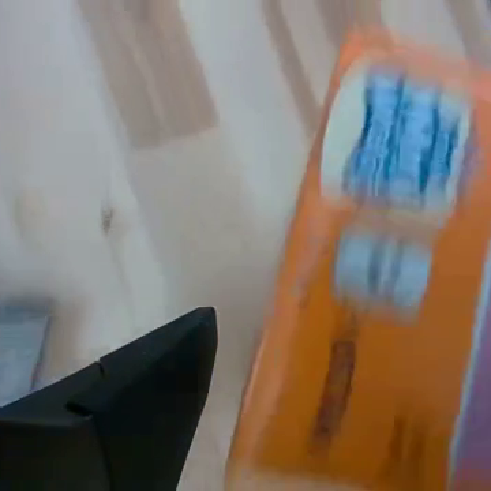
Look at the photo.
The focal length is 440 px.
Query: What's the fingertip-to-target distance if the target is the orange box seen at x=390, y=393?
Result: The fingertips are 4.6 cm from the orange box seen at x=390, y=393.
